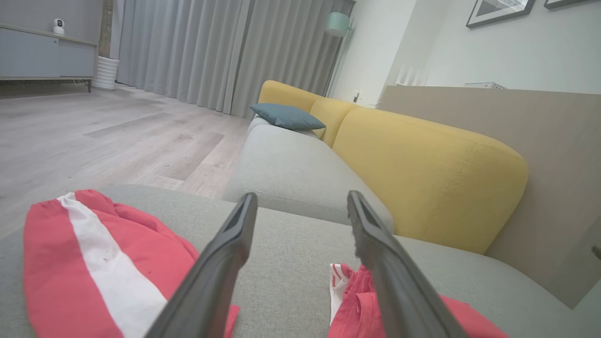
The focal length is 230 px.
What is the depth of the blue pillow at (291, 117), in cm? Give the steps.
Real size ≈ 64.0 cm
Endpoints: (250, 106), (325, 127)
Apparent size = √((325 - 250)² + (127 - 106)²) = 78 px
Depth = focal length × real size / apparent size = 230 × 64.0 / 78 = 188.7 cm
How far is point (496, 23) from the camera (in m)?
1.252
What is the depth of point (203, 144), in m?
1.889
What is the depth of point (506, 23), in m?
1.190
